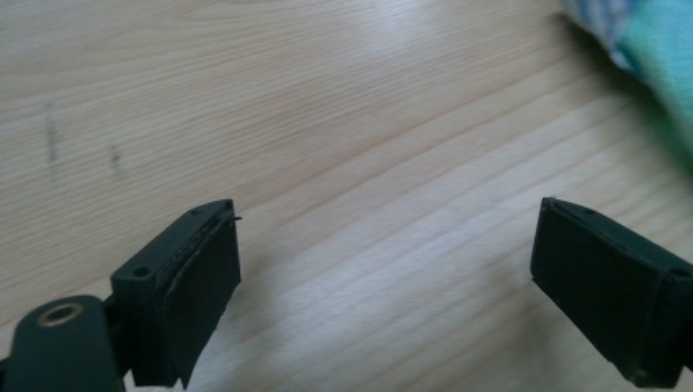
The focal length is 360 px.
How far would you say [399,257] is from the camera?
11.0 centimetres

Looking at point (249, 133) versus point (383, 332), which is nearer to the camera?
point (383, 332)

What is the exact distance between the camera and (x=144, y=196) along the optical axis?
12.1 centimetres

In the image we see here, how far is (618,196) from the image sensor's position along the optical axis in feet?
0.383

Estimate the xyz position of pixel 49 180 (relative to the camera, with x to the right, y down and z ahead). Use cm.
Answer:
(-10.5, -0.6, 12.5)

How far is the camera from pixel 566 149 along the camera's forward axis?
0.125 m

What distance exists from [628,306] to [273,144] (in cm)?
10.9

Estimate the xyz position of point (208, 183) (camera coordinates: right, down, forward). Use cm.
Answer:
(-4.8, -0.4, 12.3)

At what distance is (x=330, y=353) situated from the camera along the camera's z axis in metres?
0.098

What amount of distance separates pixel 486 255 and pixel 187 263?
0.085m

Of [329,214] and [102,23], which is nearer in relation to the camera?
[329,214]

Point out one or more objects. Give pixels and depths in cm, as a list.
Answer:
- vest [654, 56]: 11.6 cm

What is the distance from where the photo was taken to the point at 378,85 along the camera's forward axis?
14.0 centimetres

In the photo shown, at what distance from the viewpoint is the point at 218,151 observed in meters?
0.128

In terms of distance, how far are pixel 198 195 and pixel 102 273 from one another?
3.7cm

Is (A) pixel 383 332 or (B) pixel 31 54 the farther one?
(B) pixel 31 54

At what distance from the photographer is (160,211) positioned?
0.388ft

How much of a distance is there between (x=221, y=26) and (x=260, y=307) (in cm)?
12.5
